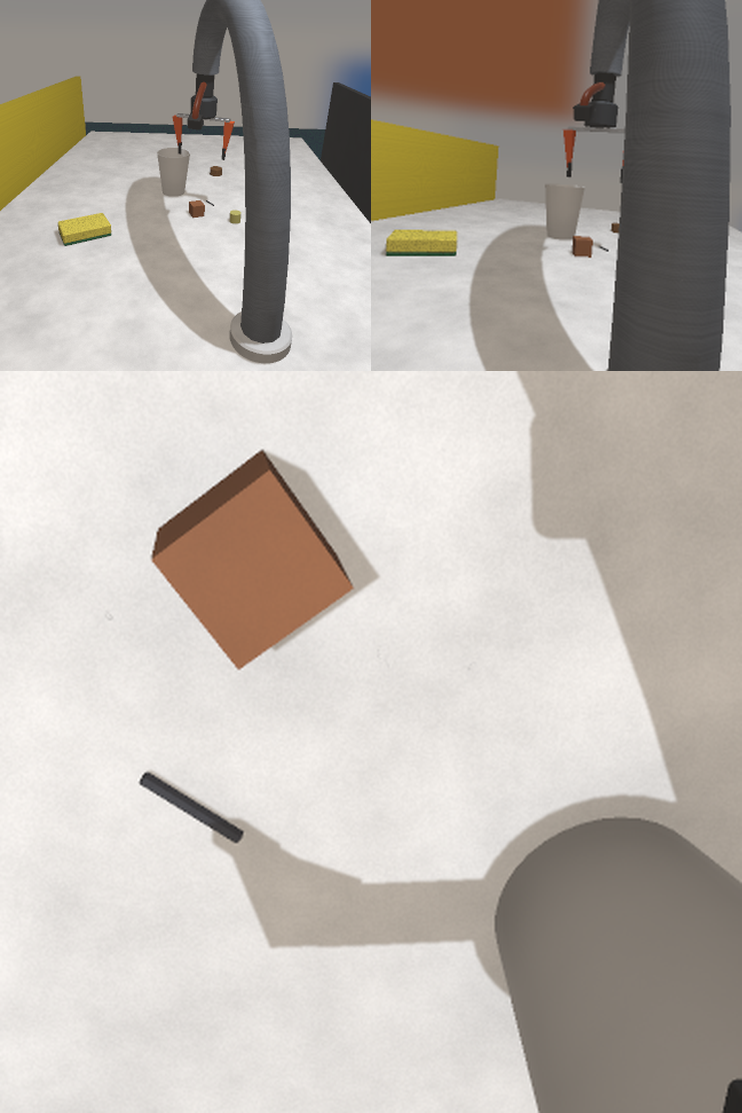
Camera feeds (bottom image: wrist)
How far must the end effector move forward until its tips are level with the driver bit located at (190,807)?
1. 0.08 meters 2. 0.13 meters 3. 0.22 meters
2. 0.13 meters
To point the jaws dead-on at the cube located at (250,561), how much should they move horizontally and vertically in the gripper's own frame?
1. left by 0.01 meters, down by 0.05 meters 2. left by 0.01 meters, up by 0.05 meters
2. left by 0.01 meters, up by 0.05 meters
From the fingertips, how far forward (along the gripper axis) is the cube located at (250,561)?
1. 0.07 meters 2. 0.10 meters
2. 0.10 meters
Where does the cup located at (681,985) sit laterally compared with the fingertips?
1. left by 0.08 meters 2. right by 0.08 meters
2. right by 0.08 meters
